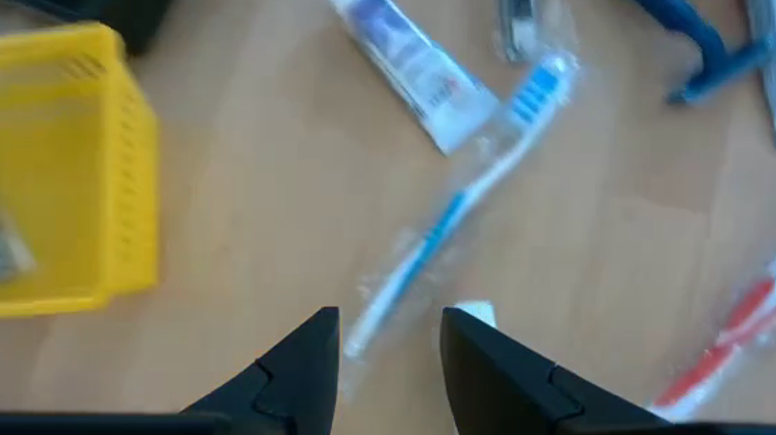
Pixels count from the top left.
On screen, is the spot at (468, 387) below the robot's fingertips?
Yep
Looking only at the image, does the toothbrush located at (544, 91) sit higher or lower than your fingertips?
Higher
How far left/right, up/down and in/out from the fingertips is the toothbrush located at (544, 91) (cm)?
8.1 right, 5.3 up and 12.4 forward
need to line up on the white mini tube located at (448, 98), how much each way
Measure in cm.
3.7 right and 5.0 up
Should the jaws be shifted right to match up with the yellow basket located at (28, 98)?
Nope
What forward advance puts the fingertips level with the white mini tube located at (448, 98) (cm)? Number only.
12.6
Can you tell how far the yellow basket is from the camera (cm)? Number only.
20.8
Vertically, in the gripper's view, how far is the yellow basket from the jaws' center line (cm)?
5.1 up
